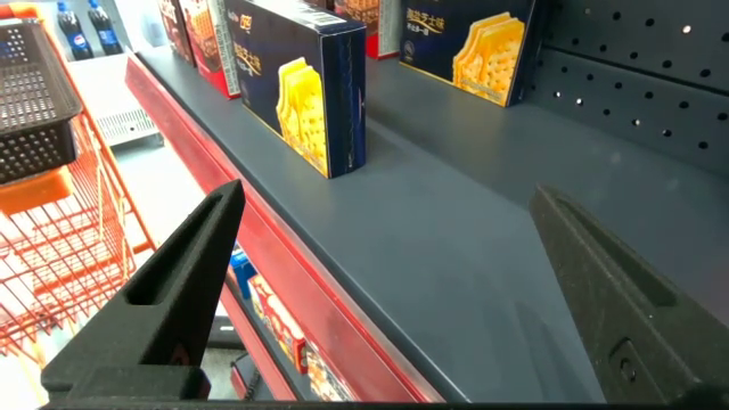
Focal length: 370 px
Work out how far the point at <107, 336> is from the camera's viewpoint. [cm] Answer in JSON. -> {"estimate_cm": 6.8}
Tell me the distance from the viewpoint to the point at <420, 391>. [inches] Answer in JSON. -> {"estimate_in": 6.5}
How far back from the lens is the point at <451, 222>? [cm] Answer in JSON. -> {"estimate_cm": 26.0}
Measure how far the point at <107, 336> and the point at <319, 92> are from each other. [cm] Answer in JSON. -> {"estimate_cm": 21.1}
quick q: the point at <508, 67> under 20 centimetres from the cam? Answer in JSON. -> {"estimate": false}
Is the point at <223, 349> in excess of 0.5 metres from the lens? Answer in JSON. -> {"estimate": true}
